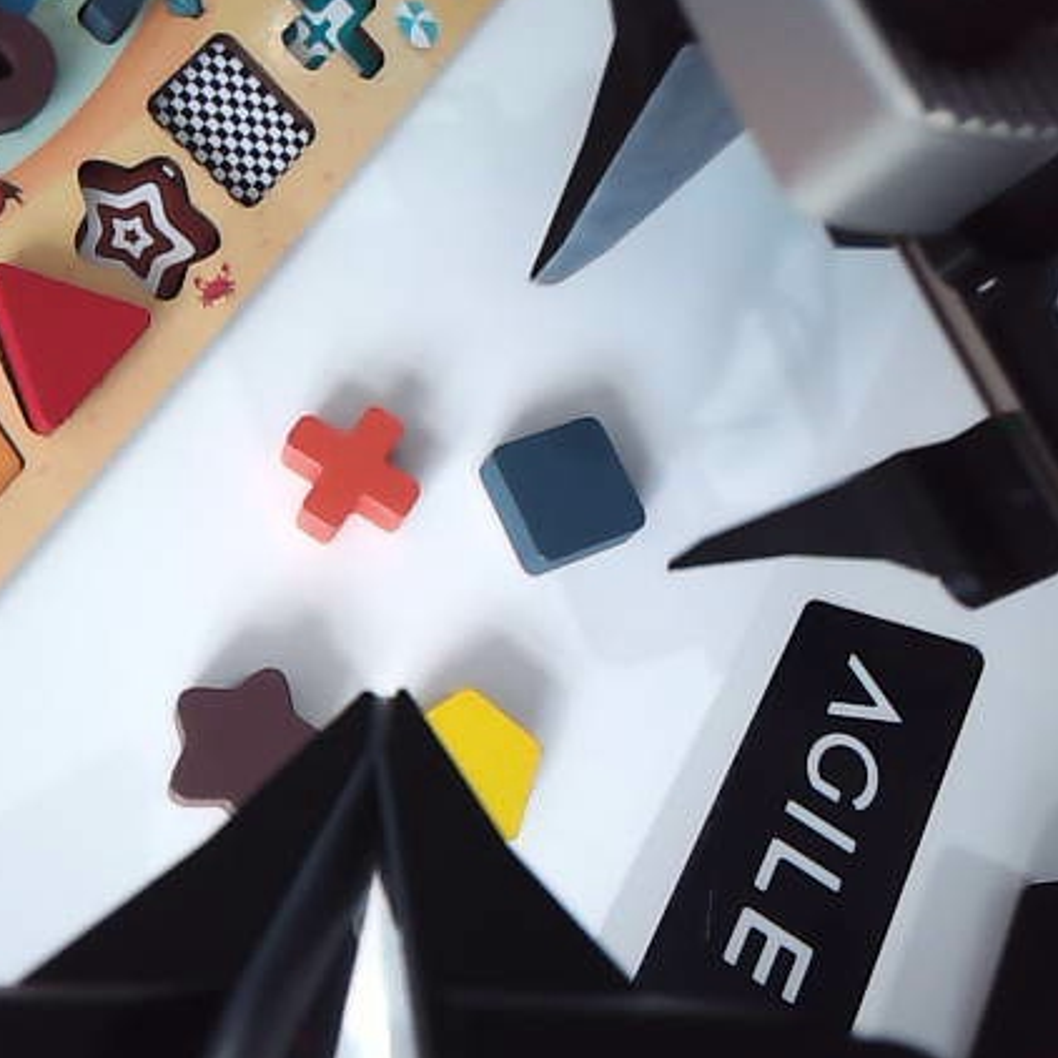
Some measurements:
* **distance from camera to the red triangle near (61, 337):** 11 inches
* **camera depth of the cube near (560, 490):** 13 inches
